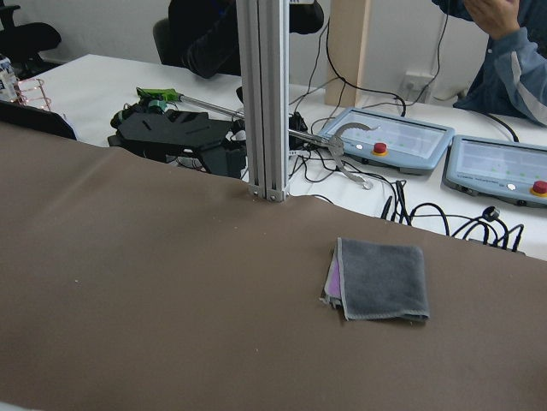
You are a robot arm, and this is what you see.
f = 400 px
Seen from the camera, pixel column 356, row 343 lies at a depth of 18.5 inches.
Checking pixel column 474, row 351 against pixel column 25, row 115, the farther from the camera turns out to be pixel column 25, row 115.
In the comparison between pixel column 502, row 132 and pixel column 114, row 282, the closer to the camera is pixel column 114, row 282.
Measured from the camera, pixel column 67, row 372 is 17.7 inches away.
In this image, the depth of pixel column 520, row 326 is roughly 18.9 inches.
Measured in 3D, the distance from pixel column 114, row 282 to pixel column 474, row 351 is 18.4 inches.
